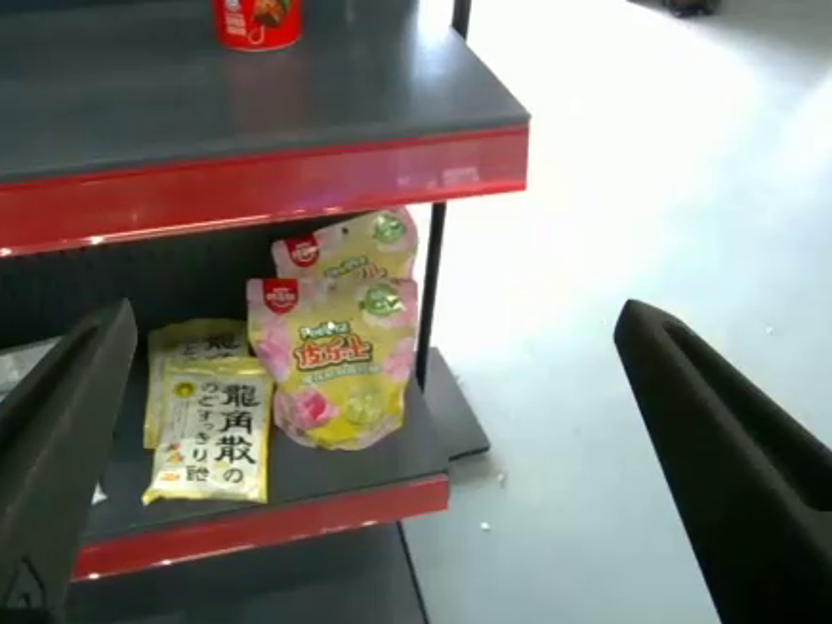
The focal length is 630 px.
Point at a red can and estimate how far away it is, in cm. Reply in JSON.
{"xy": [260, 35], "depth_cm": 46.7}
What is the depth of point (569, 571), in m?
1.175
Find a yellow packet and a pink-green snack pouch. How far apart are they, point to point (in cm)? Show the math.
Yellow packet: pixel (208, 457), depth: about 70.2 cm
Pink-green snack pouch: pixel (332, 327), depth: about 64.6 cm
Gap in the image plane: about 19.9 cm
Depth gap = 70.2 - 64.6 = 5.6 cm
Total distance = sqrt(gap in the image plane^2 + depth gap^2) = sqrt(19.9^2 + 5.6^2) = 20.7 cm
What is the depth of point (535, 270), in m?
1.757
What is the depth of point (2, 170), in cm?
35.0
